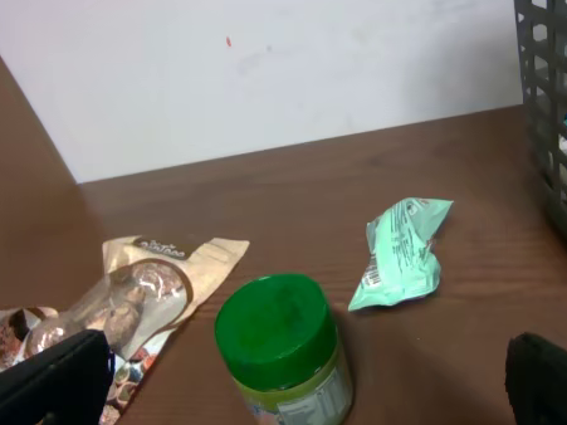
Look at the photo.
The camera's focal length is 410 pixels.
Q: Along the viewing direction, how far away is the spot at (293, 196)?
A. 106 centimeters B. 51 centimeters C. 12 centimeters D. 24 centimeters
A: B.
Q: Tell me the distance from the viewpoint to the spot at (102, 39).
A. 127 centimeters B. 60 centimeters
A: B.
Q: How much more depth does the spot at (424, 112) have than the spot at (531, 239)?
A. 25 centimeters B. 35 centimeters
A: A.
Q: Less than 70 centimeters between the lens and the spot at (406, 160)?
A. No B. Yes
A: B.
